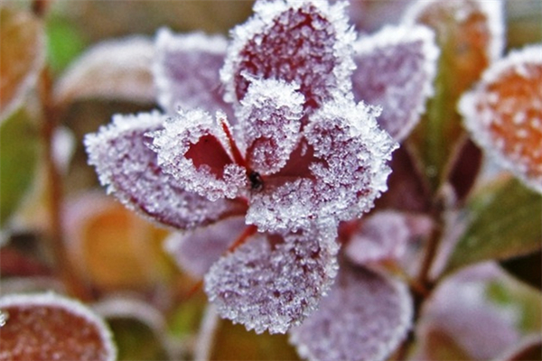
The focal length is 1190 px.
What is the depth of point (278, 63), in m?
0.081
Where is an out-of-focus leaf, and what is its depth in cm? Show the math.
Pixel: (114, 244)
Opposite edges: (66, 208), (163, 281)
Span in the image = √((163 - 66)² + (281 - 208)²) = 121 px
Real span ≈ 1.4 cm
Distance = focal length · real span / span in the image = 1190 · 1.4 / 121 = 13.8 cm
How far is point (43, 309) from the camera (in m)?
0.087
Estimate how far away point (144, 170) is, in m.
0.082
